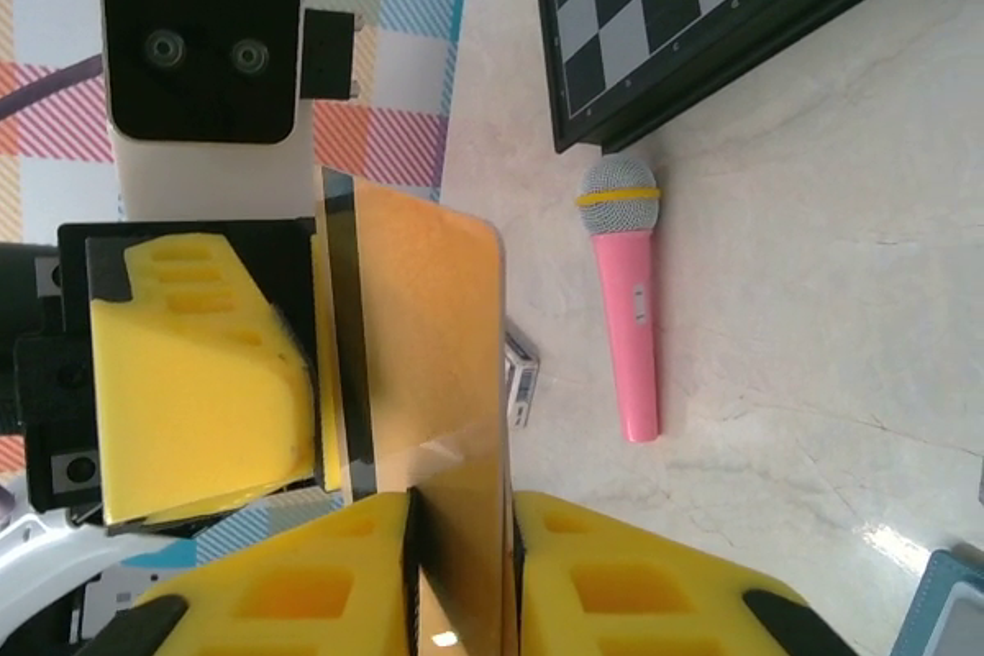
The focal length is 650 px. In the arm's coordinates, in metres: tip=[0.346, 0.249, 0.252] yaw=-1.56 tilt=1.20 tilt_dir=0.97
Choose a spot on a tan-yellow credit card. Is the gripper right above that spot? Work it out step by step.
Tan-yellow credit card: at (428, 330)
Going straight down, the gripper lands at: (461, 524)
Error right in the picture ≈ 0.007 m (measured in the arm's xy plane; from this camera angle, the point appears left of the landing spot)
Error up in the picture ≈ 0.028 m
Picture right, in the arm's axes = (cos(yaw), sin(yaw)) = (cos(-1.56), sin(-1.56)) = (0.011, -1.000)
Picture up, in the arm's axes = (-sin(yaw), cos(yaw)) = (1.000, 0.011)
Move = error right × picture right + error up × picture up = 0.007 × (0.011, -1.000) + 0.028 × (1.000, 0.011) = (0.028, -0.007) m
Goal = tip + move = (0.346, 0.249) + (0.028, -0.007) = (0.374, 0.242) m
Length of the move = √(0.028² + (-0.007)²) = 0.029 m
Lined up (within 0.02 m)? 0.029 ≥ 0.02, so no
